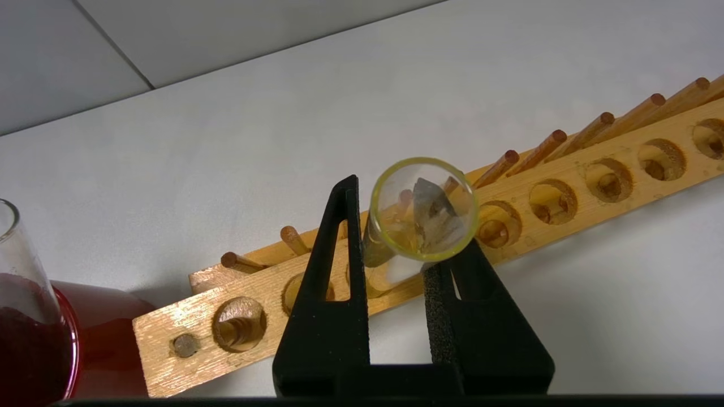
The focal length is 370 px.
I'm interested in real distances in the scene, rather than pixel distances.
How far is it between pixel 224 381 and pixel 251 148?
16.0 centimetres

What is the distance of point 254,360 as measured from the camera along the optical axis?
0.485 ft

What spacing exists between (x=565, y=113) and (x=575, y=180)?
0.138m

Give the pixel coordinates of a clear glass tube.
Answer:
(17, 248)

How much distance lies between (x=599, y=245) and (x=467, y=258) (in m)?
0.209

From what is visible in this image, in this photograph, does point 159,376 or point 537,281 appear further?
point 537,281

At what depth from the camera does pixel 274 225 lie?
0.837 feet

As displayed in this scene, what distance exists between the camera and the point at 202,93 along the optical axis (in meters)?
0.290

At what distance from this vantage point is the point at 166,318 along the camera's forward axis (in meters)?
0.152

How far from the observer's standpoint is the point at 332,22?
0.299 metres

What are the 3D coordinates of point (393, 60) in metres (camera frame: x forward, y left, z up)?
(0.299, -0.029, 0.115)

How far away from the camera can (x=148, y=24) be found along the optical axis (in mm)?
241

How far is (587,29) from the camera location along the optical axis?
30.7 centimetres

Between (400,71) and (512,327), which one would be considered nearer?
(512,327)

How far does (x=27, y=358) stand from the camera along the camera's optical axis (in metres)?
0.137

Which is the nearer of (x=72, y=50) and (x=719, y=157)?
(x=719, y=157)

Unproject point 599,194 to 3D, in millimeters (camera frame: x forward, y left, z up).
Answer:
(174, -116, 3)

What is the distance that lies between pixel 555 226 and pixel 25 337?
0.724 ft
